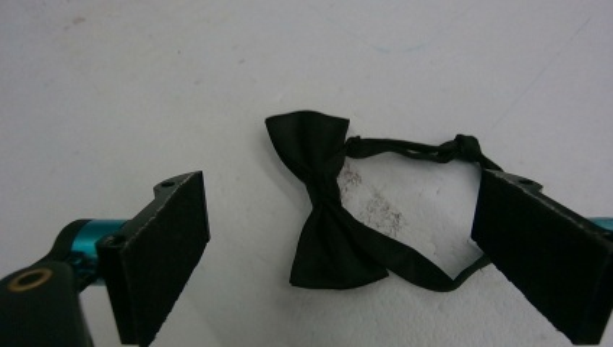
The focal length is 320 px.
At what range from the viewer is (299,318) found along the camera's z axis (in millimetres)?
142

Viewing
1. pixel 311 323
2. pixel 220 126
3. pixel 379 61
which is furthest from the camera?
pixel 379 61

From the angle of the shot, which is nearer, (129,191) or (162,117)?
(129,191)

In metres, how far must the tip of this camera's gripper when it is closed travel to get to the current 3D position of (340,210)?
0.040

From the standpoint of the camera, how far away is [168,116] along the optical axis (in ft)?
0.624

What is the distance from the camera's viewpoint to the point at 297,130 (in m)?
0.175

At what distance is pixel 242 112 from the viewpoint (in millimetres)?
193

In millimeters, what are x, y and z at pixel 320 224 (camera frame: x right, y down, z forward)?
(6, 24, 148)

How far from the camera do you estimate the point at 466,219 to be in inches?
6.55

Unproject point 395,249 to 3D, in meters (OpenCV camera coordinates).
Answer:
(0.041, 0.036, 0.147)

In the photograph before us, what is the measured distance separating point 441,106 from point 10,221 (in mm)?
249

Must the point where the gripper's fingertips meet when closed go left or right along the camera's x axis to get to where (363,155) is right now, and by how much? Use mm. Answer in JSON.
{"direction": "right", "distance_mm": 23}

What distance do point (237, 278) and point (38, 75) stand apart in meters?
0.187

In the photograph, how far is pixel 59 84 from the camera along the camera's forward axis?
198 millimetres

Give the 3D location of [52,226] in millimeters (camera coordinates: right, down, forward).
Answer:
(-128, 27, 157)

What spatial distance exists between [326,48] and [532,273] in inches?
7.29

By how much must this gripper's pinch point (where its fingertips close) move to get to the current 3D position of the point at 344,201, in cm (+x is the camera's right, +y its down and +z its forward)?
(1.2, 0.9, 5.7)

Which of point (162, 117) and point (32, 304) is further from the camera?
point (162, 117)

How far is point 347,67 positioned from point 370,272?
0.136 metres

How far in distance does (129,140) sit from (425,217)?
0.565 ft

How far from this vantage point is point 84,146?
0.586 feet

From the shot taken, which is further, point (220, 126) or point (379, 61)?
point (379, 61)

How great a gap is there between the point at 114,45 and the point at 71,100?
0.050 meters

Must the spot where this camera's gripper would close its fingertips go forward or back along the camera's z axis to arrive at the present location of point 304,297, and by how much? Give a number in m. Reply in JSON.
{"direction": "forward", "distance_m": 0.034}

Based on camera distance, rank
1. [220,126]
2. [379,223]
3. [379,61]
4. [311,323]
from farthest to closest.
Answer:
[379,61]
[220,126]
[379,223]
[311,323]

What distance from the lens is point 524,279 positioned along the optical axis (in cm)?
8.4

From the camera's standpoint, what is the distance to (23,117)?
0.611 feet
